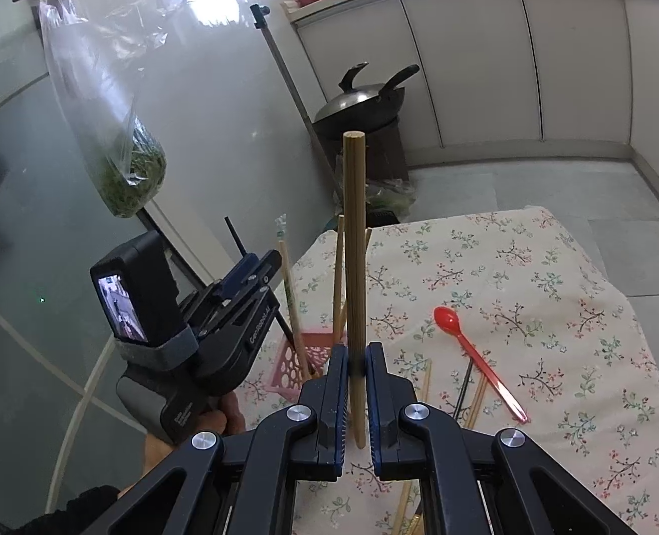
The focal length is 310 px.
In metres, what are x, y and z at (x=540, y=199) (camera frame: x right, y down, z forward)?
(0.672, -0.224, 0.807)

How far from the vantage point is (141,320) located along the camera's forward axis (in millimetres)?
140

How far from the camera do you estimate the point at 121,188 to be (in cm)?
26.1

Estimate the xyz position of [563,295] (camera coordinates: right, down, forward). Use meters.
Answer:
(0.295, 0.035, 0.310)

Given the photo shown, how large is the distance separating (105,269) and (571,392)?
1.399ft

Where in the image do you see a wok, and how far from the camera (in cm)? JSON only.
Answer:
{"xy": [361, 97], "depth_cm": 78.3}

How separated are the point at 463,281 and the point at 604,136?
3.417 feet

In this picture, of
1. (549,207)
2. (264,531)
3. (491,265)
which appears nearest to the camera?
(264,531)

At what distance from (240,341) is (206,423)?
2.32 inches

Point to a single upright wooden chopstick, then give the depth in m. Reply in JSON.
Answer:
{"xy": [355, 247], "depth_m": 0.096}

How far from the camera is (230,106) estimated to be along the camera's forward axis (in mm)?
676

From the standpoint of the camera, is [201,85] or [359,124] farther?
[359,124]

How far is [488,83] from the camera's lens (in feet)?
2.694

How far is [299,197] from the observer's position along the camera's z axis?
3.119 ft

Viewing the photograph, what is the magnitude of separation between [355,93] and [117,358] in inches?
34.56

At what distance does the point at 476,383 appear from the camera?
304mm

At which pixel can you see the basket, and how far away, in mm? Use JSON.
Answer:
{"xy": [288, 367], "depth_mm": 327}

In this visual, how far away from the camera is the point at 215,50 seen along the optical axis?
60.2cm

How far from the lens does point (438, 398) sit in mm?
312

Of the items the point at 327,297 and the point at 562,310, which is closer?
the point at 562,310

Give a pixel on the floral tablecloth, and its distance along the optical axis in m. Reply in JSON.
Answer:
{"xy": [506, 272], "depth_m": 0.380}

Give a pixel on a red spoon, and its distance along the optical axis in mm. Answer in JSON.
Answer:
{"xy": [482, 362], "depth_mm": 312}
